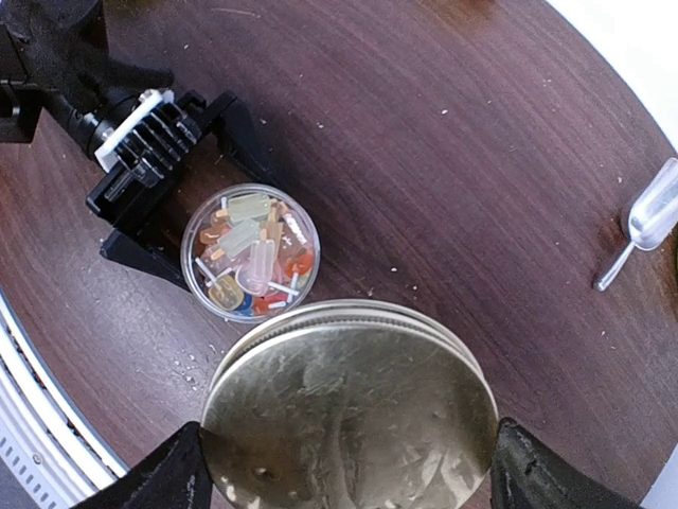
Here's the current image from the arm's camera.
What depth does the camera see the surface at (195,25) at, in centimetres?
28.7 centimeters, roughly.
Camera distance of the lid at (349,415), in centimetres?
Depth: 8.0 centimeters.
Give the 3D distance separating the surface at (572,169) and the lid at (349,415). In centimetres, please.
roughly 34.9 centimeters
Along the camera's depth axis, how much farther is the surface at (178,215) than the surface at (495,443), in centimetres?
The surface at (178,215) is 17.3 centimeters farther back.
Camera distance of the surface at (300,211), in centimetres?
Maybe 22.5 centimeters.
